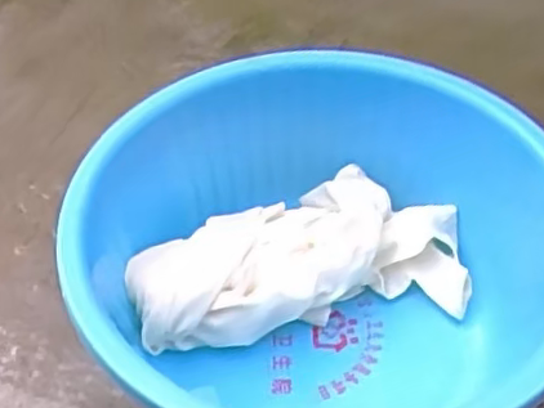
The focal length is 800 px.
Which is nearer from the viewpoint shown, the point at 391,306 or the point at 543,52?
the point at 391,306

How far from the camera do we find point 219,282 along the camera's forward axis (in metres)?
0.598

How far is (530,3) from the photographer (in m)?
0.955

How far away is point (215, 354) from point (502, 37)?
51.2 centimetres

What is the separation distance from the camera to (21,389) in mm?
623

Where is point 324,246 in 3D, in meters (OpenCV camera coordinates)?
(0.042, 0.034, 0.641)

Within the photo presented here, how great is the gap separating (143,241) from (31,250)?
146 mm

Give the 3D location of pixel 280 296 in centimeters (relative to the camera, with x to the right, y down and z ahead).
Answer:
(0.6, 7.0, 60.8)

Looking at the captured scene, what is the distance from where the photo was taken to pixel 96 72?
0.934 meters

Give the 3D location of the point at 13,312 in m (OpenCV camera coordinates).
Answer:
(-0.225, 0.094, 0.697)

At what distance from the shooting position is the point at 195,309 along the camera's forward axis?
23.37 inches

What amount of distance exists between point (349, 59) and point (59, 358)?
33.3cm

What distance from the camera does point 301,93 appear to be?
0.666 m

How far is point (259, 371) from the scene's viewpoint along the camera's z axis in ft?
2.031

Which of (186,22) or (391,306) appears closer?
(391,306)

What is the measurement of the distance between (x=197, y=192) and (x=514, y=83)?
0.381m

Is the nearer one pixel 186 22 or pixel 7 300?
pixel 7 300

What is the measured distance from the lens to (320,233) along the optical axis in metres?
0.647

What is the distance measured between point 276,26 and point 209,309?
52.3 cm

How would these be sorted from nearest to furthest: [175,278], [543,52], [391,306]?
[175,278]
[391,306]
[543,52]

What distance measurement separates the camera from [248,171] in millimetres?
688

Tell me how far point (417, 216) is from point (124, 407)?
0.282m

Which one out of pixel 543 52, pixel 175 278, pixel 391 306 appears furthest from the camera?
pixel 543 52
